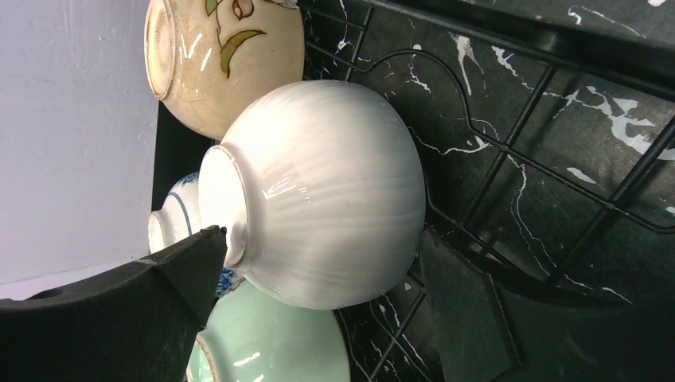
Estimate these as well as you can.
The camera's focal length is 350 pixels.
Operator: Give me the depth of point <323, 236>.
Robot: Roughly 133 mm from the viewpoint.
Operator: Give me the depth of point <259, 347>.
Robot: Roughly 186 mm from the viewpoint.
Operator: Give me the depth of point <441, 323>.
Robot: Roughly 118 mm from the viewpoint.
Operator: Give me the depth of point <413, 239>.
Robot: Roughly 146 mm from the viewpoint.
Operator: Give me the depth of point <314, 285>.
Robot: Roughly 143 mm from the viewpoint.
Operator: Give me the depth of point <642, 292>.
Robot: Roughly 117 mm from the viewpoint.
